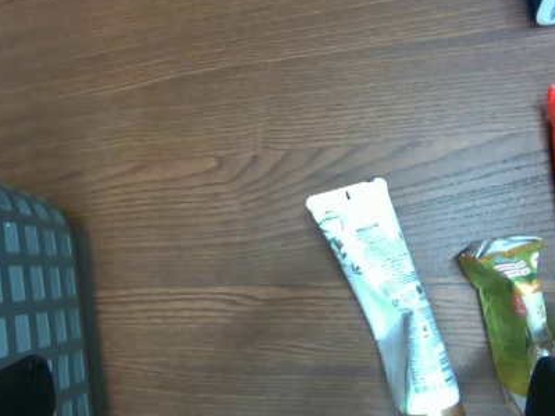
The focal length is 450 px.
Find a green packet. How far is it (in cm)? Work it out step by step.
Location: (498, 260)
Endpoints: (499, 238), (519, 411)
Apparent size = sqrt((519 - 499)**2 + (411 - 238)**2) = 174 px
Physical size ~ 13.4 cm
Depth = focal length * physical size / apparent size = 450 * 13.4 / 174 = 34.7 cm
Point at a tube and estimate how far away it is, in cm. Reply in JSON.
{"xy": [354, 212], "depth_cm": 37.3}
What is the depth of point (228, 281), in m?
0.42
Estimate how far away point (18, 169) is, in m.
0.48
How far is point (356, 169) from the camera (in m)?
0.41
